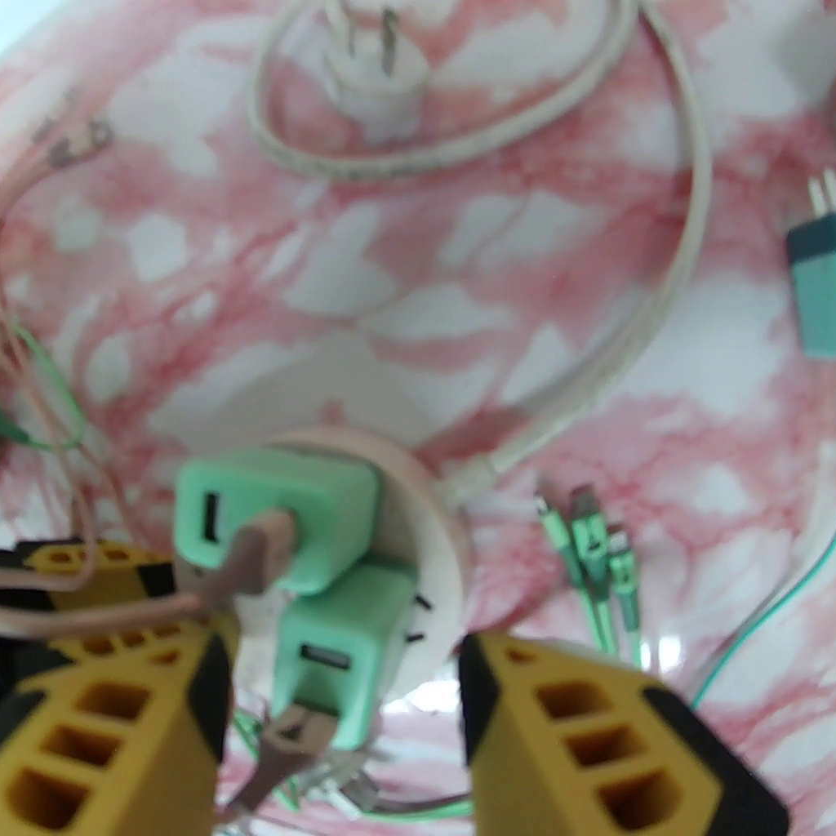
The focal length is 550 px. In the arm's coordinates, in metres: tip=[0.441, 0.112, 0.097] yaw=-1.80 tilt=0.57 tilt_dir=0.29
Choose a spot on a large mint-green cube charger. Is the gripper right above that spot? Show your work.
Large mint-green cube charger: at (331, 495)
Going straight down, the gripper lands at: (401, 598)
Offset right in the image ≈ -0.014 m
Offset up in the image ≈ 0.028 m
Image right, in the arm's axes = (cos(yaw), sin(yaw)) = (cos(-1.80), sin(-1.80)) = (-0.227, -0.974)
Image up, in the arm's axes = (-sin(yaw), cos(yaw)) = (0.974, -0.227)
Move = offset right · image right + offset up · image up = -0.014 · (-0.227, -0.974) + 0.028 · (0.974, -0.227) = (0.030, 0.007) m
Target = tip + move = (0.441, 0.112) + (0.030, 0.007) = (0.471, 0.119) m
Length of the move = √(0.030² + 0.007²) = 0.031 m
Lined up (within 0.02 m)? 0.031 ≥ 0.02, so no
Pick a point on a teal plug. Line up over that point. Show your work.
Teal plug: at (341, 640)
Going straight down, the gripper lands at: (401, 598)
Offset right in the image ≈ -0.010 m
Offset up in the image ≈ -0.005 m
Image right, in the arm's axes = (cos(yaw), sin(yaw)) = (cos(-1.80), sin(-1.80)) = (-0.227, -0.974)
Image up, in the arm's axes = (-sin(yaw), cos(yaw)) = (0.974, -0.227)
Move = offset right · image right + offset up · image up = -0.010 · (-0.227, -0.974) + (-0.005) · (0.974, -0.227) = (-0.003, 0.011) m
Target = tip + move = (0.441, 0.112) + (-0.003, 0.011) = (0.438, 0.123) m
Length of the move = √((-0.003)² + 0.011²) = 0.011 m
Lined up before the move (within 0.02 m)? 0.011 < 0.02, so yes
